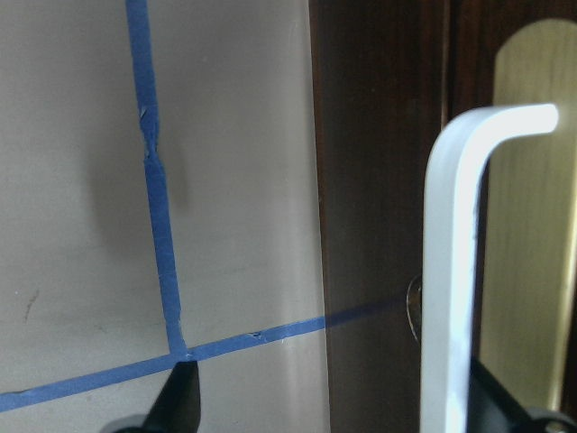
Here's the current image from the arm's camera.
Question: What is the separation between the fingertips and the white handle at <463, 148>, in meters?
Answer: 0.099

